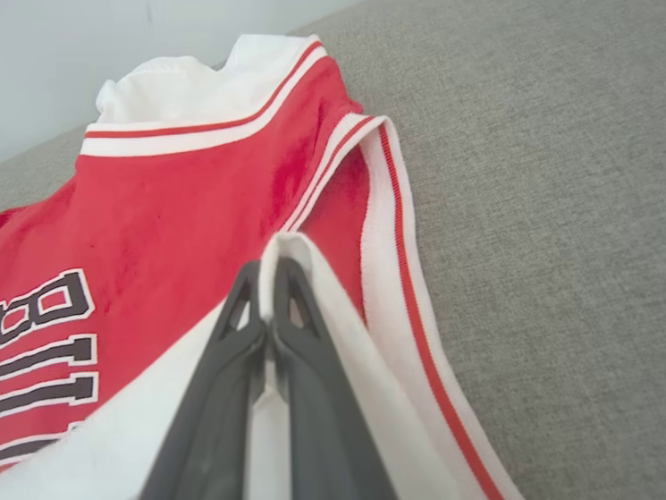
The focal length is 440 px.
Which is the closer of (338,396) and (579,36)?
(338,396)

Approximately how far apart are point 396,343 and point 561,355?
0.046 metres

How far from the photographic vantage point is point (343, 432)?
65 millimetres

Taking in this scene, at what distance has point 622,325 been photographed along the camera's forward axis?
13.0 centimetres

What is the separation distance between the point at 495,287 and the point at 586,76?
103 millimetres

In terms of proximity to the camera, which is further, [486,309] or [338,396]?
[486,309]

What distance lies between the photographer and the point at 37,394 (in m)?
0.167

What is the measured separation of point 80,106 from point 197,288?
40.8cm

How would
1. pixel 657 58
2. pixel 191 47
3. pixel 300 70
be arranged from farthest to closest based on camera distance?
pixel 191 47, pixel 300 70, pixel 657 58

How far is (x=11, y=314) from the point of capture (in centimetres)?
20.0

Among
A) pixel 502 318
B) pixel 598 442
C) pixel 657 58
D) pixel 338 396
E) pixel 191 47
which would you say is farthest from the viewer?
pixel 191 47

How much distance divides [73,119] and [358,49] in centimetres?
38.2

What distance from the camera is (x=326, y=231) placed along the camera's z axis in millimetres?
169

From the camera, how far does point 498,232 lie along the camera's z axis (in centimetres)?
15.7

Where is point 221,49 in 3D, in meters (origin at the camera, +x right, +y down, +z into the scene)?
(-0.113, -0.205, 0.441)

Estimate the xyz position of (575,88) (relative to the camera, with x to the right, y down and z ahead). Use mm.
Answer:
(96, -64, 184)

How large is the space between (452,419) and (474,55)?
0.170 metres

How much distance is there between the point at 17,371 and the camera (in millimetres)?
178

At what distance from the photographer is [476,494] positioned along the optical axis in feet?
0.375

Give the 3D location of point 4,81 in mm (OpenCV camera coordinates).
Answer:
(-351, -181, 434)

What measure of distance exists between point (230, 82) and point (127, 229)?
0.103 metres

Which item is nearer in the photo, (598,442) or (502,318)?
(598,442)

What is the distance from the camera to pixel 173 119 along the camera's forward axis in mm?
237
